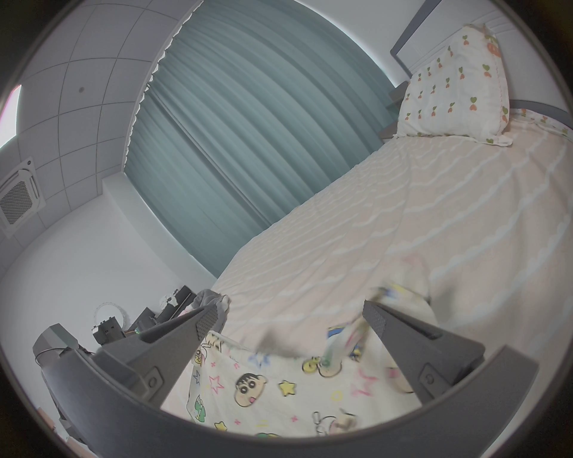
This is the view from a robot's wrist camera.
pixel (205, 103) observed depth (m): 1.14
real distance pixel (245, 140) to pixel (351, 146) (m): 0.93
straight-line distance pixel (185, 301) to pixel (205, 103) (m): 2.57
